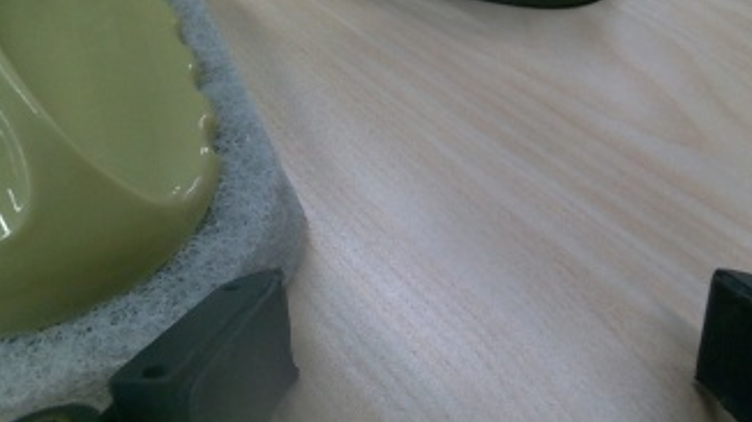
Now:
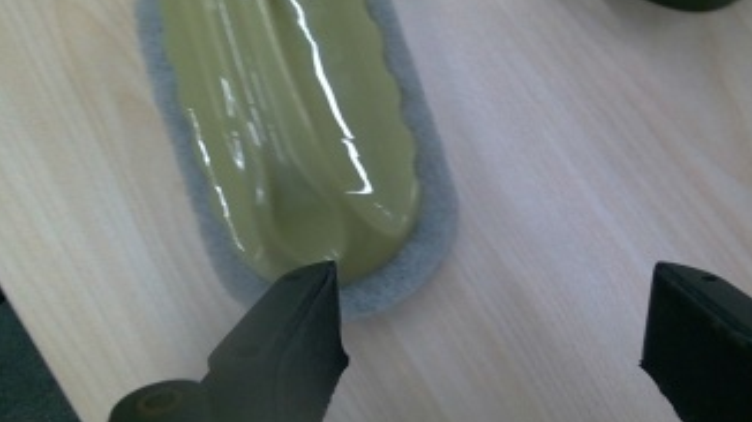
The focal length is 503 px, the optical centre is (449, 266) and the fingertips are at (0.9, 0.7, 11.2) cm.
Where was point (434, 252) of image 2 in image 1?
[238, 246]
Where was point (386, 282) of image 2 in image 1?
[151, 299]
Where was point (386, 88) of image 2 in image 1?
[176, 56]
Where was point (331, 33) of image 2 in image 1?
[101, 5]
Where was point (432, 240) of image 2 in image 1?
[234, 230]
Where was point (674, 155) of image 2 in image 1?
[590, 130]
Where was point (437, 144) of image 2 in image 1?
[247, 114]
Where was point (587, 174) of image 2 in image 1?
[482, 164]
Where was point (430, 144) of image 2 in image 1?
[236, 112]
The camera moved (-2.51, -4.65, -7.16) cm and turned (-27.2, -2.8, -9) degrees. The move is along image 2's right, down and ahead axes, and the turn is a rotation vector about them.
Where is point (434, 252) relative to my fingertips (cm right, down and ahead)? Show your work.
Match in image 1: (238, 246)
Lens distortion: small
Without the rotation = (238, 246) rotated by (27.2, 2.8, 9) degrees = (262, -53)
Disparity in y = -53 − 252 = -305 px
Pixels from centre = -53 − 266 = -319 px
Depth = (focal length × move down − pixels from centre × move ahead) / disparity = (503 × (-4.65) − (-319) × (-7.16)) / (-305) = (-2338.95 − 2284.04) / (-305) = -4622.99 / (-305) = 15.2 cm
Right of the camera = (x − centre x) × depth / focal length = (434 − 449) × 15.2 / 503 = -0.5 cm
Down from the camera = (y − centre y) × depth / focal length = (252 − 266) × 15.2 / 503 = -0.4 cm
Offset = (right, down, depth) − fingertips = (-0.5, -0.4, 15.2) − (0.9, 0.7, 11.2) = (-1.4, -1.1, 4.0) cm
Between the fingers? no
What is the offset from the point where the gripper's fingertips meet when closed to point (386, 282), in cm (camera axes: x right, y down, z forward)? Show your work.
Match in image 1: (151, 299)
Lens distortion: small
Without the rotation = (151, 299) rotated by (27.2, 2.8, 9) degrees = (171, 0)
Disparity in y = 0 − 282 = -282 px
Pixels from centre = 0 − 266 = -266 px
Depth = (focal length × move down − pixels from centre × move ahead) / disparity = (503 × (-4.65) − (-266) × (-7.16)) / (-282) = (-2338.95 − 1904.56) / (-282) = -4243.51 / (-282) = 15.0 cm
Right of the camera = (x − centre x) × depth / focal length = (386 − 449) × 15.0 / 503 = -1.9 cm
Down from the camera = (y − centre y) × depth / focal length = (282 − 266) × 15.0 / 503 = 0.5 cm
Offset = (right, down, depth) − fingertips = (-1.9, 0.5, 15.0) − (0.9, 0.7, 11.2) = (-2.8, -0.2, 3.8) cm
Between the fingers? no
